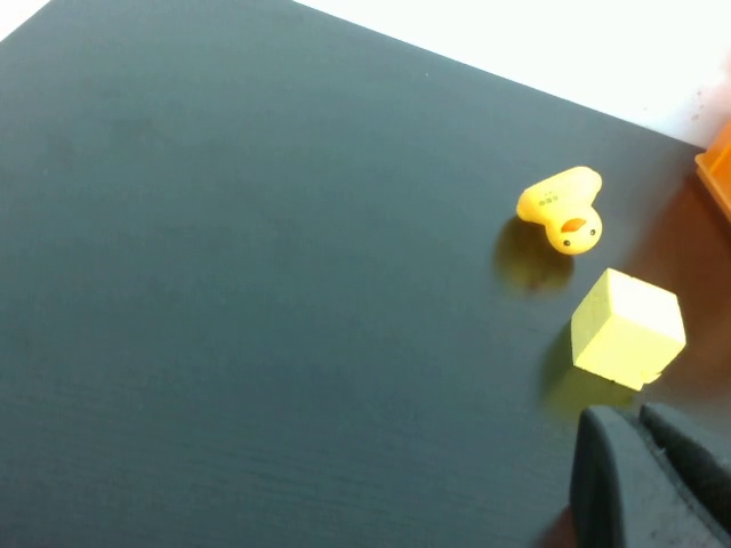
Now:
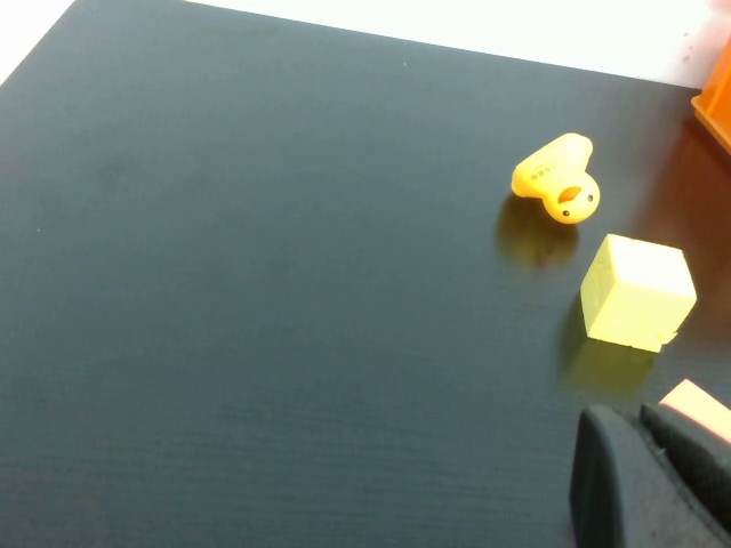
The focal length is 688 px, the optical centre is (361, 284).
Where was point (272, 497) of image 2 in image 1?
[250, 472]
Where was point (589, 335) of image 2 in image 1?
[576, 363]
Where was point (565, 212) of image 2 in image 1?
[566, 242]
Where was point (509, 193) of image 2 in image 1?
[513, 215]
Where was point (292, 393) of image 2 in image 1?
[282, 373]
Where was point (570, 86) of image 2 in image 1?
[581, 123]
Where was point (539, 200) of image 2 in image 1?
[542, 226]
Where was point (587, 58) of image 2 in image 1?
[601, 99]
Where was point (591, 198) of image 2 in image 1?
[593, 232]
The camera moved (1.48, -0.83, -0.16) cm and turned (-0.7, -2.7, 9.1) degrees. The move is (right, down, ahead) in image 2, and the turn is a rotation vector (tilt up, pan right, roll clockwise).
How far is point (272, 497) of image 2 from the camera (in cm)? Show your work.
Match in image 1: (250, 472)
Lens distortion: small
Corrected for the turn = (250, 472) rotated by (0.7, 2.7, -9.1) degrees = (313, 475)
Disparity in x = 313 - 272 = 41 px
Pixels from centre = 313 - 361 = -48 px
Depth = (focal length * move right - pixels from centre * move ahead) / disparity = (688 * 1.48 - (-48) * (-0.16)) / 41 = (1018.24 - 7.68) / 41 = 1010.56 / 41 = 24.6 cm
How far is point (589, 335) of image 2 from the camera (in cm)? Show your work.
Match in image 1: (576, 363)
Lens distortion: small
Corrected for the turn = (576, 363) rotated by (0.7, 2.7, -9.1) degrees = (621, 318)
Disparity in x = 621 - 589 = 32 px
Pixels from centre = 621 - 361 = 260 px
Depth = (focal length * move right - pixels from centre * move ahead) / disparity = (688 * 1.48 - 260 * (-0.16)) / 32 = (1018.24 - (-41.6)) / 32 = 1059.84 / 32 = 33.1 cm
